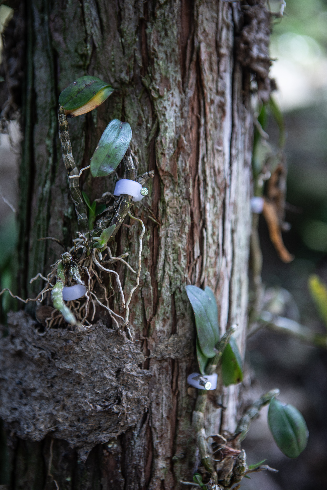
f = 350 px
Question: What's the depth of the aerial root seen at x=137, y=276 in this frame in m?
Answer: Around 0.261 meters.

Question: please estimate depth for the white plastic clip seen at x=130, y=189
Answer in m.
Answer: About 0.238 meters.

Question: How far apart, point to point, are the aerial root seen at x=137, y=276 and the white plastic clip seen at x=130, y=189 in m?
Answer: roughly 0.066 meters

Question: Depth estimate for the green oval leaf seen at x=205, y=318, please. Answer in m.
Answer: Approximately 0.269 meters.

